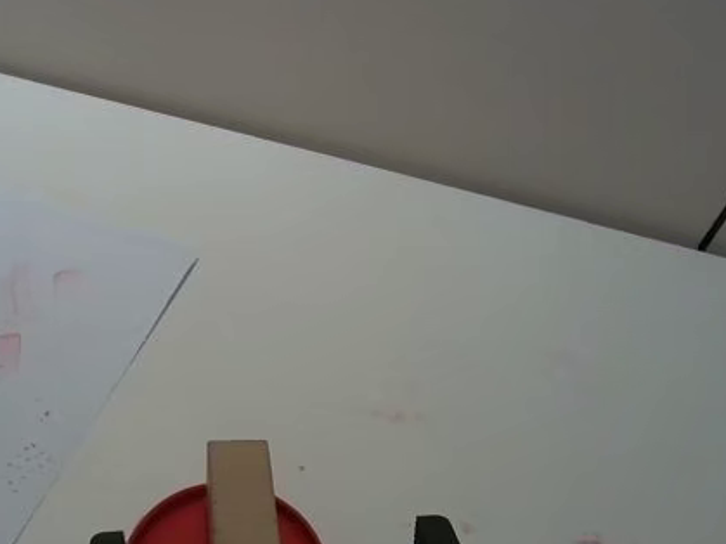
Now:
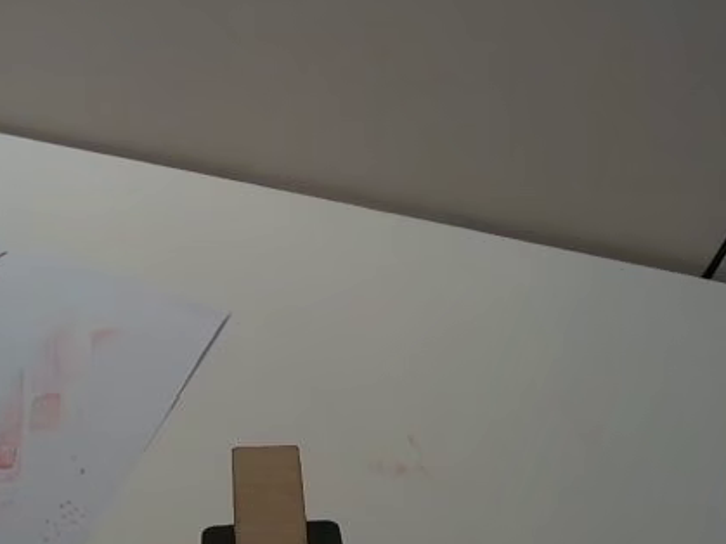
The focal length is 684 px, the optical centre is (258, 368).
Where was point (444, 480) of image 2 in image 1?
[433, 425]
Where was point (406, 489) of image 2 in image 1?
[394, 433]
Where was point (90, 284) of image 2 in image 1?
[54, 222]
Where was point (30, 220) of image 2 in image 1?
out of view
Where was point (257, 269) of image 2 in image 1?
[233, 210]
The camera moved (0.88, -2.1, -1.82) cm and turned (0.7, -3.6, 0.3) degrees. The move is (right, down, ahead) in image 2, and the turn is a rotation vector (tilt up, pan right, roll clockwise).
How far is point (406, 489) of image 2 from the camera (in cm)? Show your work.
Match in image 1: (394, 433)
Lens distortion: small
Corrected for the turn = (394, 433) rotated by (-0.7, 3.6, -0.3) degrees = (440, 442)
Disparity in y = 442 - 489 = -47 px
Pixels from centre = 442 - 368 = 74 px
Depth = (focal length * move down - pixels from centre * move ahead) / disparity = (684 * (-2.1) - 74 * (-1.82)) / (-47) = (-1436.4 - (-134.68)) / (-47) = -1301.72 / (-47) = 27.7 cm
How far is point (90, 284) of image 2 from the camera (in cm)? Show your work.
Match in image 1: (54, 222)
Lens distortion: small
Corrected for the turn = (54, 222) rotated by (-0.7, 3.6, -0.3) degrees = (100, 234)
Disparity in y = 234 - 284 = -50 px
Pixels from centre = 234 - 368 = -134 px
Depth = (focal length * move down - pixels from centre * move ahead) / disparity = (684 * (-2.1) - (-134) * (-1.82)) / (-50) = (-1436.4 - 243.88) / (-50) = -1680.28 / (-50) = 33.6 cm
